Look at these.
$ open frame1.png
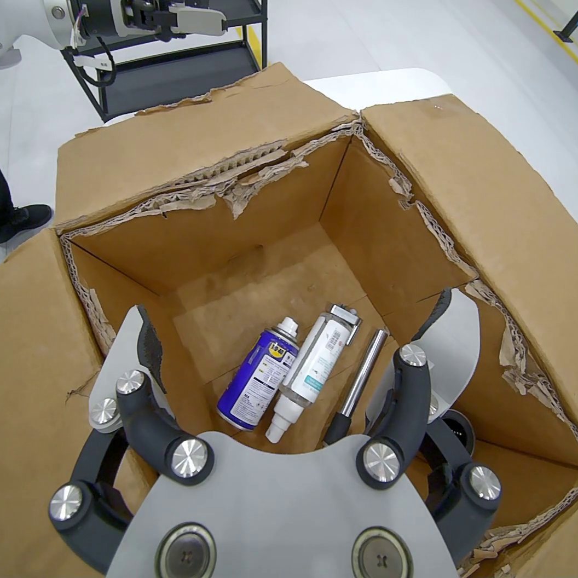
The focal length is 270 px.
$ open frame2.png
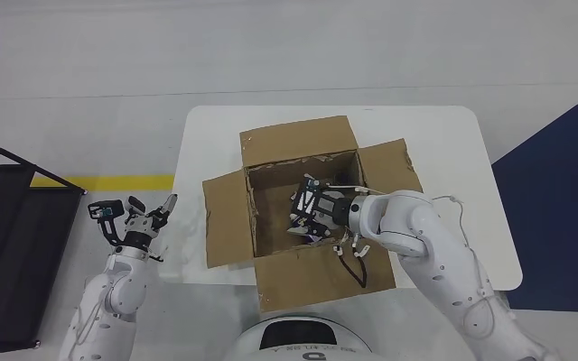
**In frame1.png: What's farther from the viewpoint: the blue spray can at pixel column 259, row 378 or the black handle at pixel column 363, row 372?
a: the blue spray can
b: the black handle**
b: the black handle

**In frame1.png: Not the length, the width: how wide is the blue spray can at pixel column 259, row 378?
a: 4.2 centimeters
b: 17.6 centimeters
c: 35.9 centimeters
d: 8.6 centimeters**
a: 4.2 centimeters

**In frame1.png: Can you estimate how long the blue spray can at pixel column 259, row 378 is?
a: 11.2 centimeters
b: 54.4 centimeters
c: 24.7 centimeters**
a: 11.2 centimeters

